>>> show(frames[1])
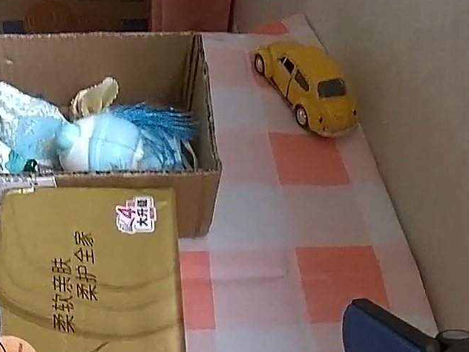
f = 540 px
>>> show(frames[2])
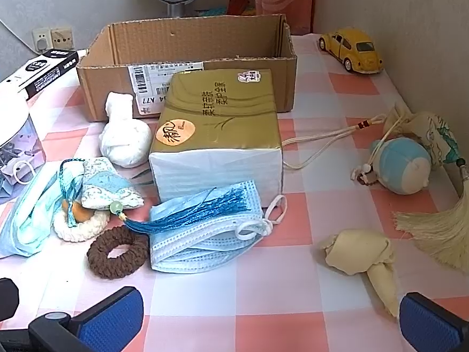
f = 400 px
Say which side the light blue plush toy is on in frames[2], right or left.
Right.
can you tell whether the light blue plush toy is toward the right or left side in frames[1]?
Left.
